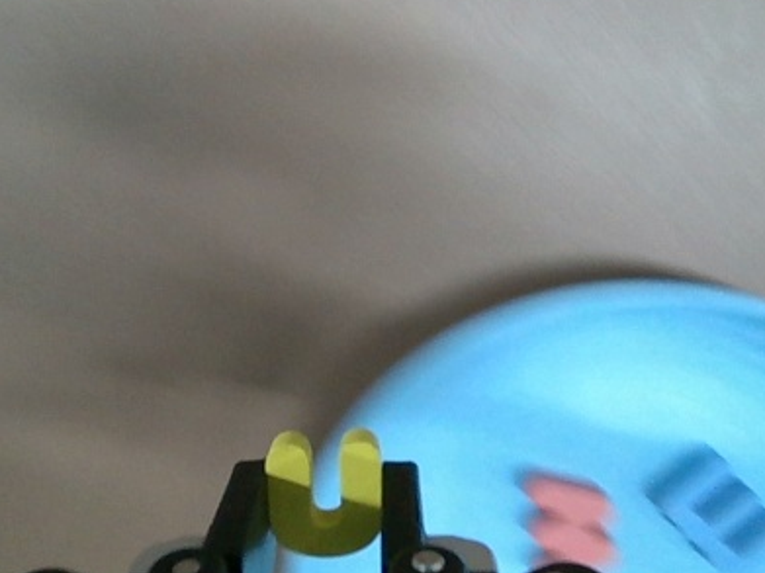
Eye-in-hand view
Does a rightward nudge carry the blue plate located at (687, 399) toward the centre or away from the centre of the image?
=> away from the centre
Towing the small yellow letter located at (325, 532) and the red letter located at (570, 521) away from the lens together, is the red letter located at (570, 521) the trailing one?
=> no
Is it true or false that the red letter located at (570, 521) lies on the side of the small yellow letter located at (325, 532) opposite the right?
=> false
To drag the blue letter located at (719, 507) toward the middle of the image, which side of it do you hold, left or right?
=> left
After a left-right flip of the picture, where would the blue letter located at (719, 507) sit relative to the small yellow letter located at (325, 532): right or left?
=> left
